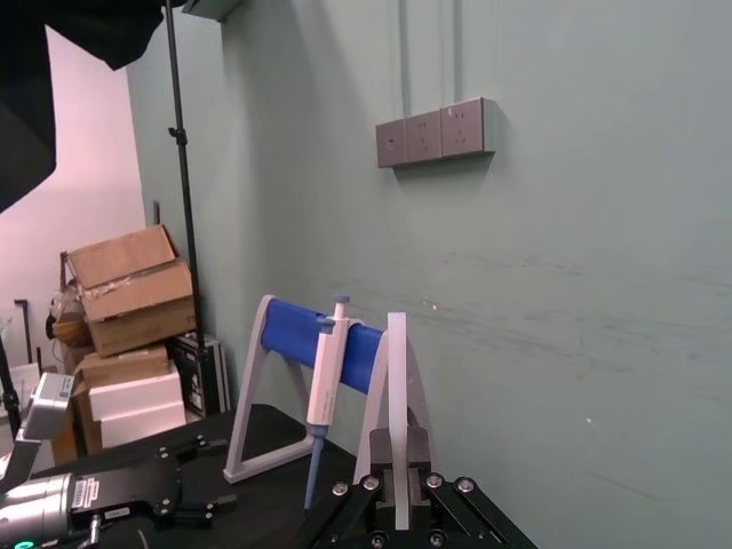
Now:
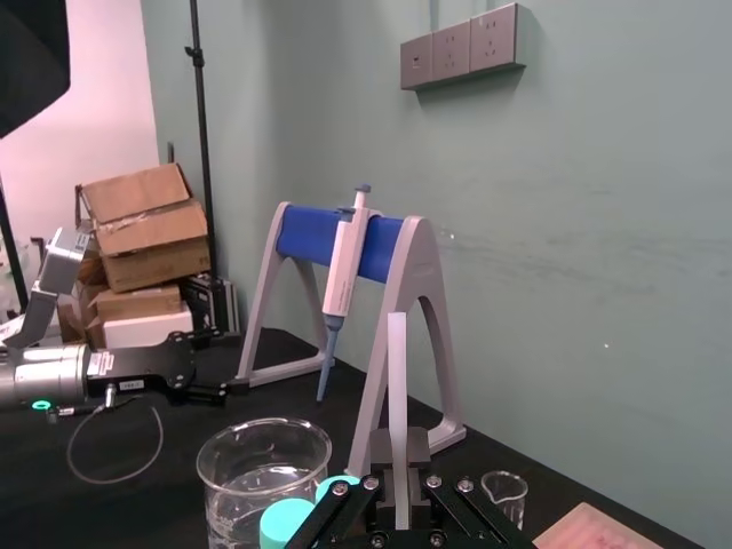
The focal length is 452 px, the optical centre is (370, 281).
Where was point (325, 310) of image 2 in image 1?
[310, 419]
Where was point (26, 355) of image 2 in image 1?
[10, 493]
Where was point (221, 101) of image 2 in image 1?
[205, 165]
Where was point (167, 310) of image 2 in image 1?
[155, 373]
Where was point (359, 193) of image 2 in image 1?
[339, 304]
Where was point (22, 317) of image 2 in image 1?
[6, 461]
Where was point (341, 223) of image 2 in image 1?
[322, 335]
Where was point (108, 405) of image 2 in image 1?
[93, 541]
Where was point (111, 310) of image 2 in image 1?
[97, 376]
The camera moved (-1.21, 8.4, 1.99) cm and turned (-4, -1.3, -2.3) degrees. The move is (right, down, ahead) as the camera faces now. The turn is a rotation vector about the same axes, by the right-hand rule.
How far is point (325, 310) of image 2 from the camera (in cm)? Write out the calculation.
Match in image 1: (310, 419)
Lens distortion: small
Without the rotation = (310, 419) rotated by (4, 1.3, 2.3) degrees = (317, 383)
Parallax in y = 383 - 310 = 73 px
Pixels from centre = 383 - 281 = 102 px
Depth = (focal length * move down - pixels from centre * move ahead) / parallax = (452 * 8.4 - 102 * 1.99) / 73 = (3796.8 - 202.98) / 73 = 3593.82 / 73 = 49.2 cm
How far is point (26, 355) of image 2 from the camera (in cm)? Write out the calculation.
Match in image 1: (10, 493)
Lens distortion: small
Without the rotation = (10, 493) rotated by (4, 1.3, 2.3) degrees = (29, 439)
Parallax in y = 439 - 355 = 84 px
Pixels from centre = 439 - 281 = 158 px
Depth = (focal length * move down - pixels from centre * move ahead) / parallax = (452 * 8.4 - 158 * 1.99) / 84 = (3796.8 - 314.42) / 84 = 3482.38 / 84 = 41.5 cm
